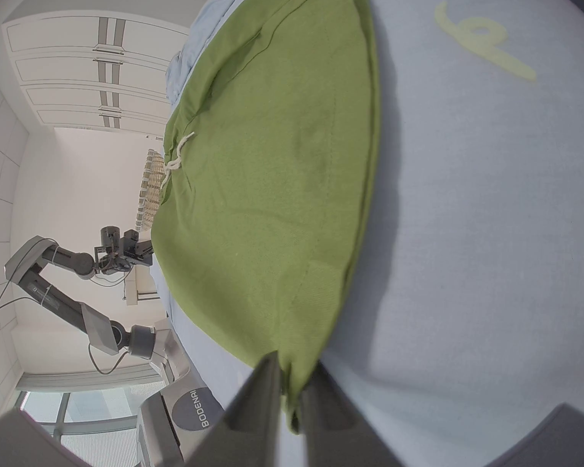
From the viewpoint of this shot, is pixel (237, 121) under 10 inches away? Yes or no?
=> yes
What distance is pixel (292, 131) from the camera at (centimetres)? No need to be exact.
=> Looks like 10 centimetres.
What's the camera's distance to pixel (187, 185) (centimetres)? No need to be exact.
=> It's about 24 centimetres away.
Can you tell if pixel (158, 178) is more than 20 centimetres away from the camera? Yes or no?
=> yes
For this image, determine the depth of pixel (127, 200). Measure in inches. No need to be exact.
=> 92 inches, roughly.
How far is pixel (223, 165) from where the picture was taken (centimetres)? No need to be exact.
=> I'd say 15 centimetres.
